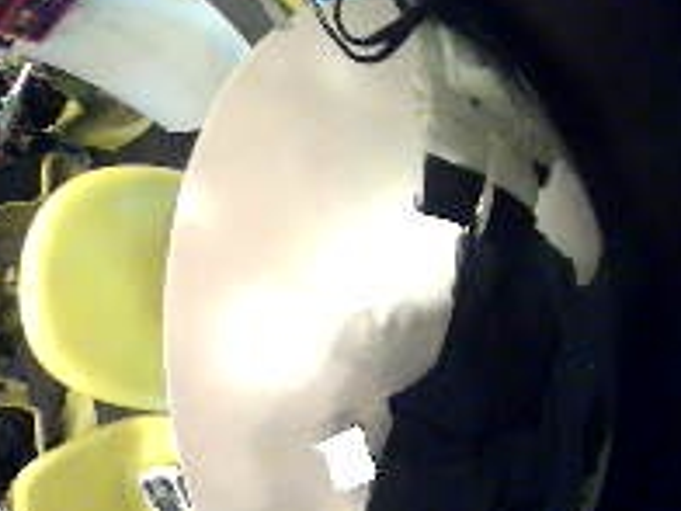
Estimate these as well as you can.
Find which of pixel (x=231, y=248) and pixel (x=154, y=192) lies farther from the camera. Tell me briefly. -> Pixel (x=154, y=192).
Find which of pixel (x=15, y=192) and pixel (x=272, y=151) lies farther from the camera. Tell me briefly. -> Pixel (x=15, y=192).
Find which of pixel (x=123, y=335) and pixel (x=105, y=165) lies farther from the camera. Tell me briefly. -> Pixel (x=105, y=165).
dist pixel (x=105, y=165) to pixel (x=231, y=248)? Report lengths in cm. Tell me briefly. -> 182.3 centimetres
At what distance from the camera does pixel (x=262, y=411) appear? Report lengths in cm. Tell me briefly. -> Pixel (x=262, y=411) sits about 18.9 centimetres away.
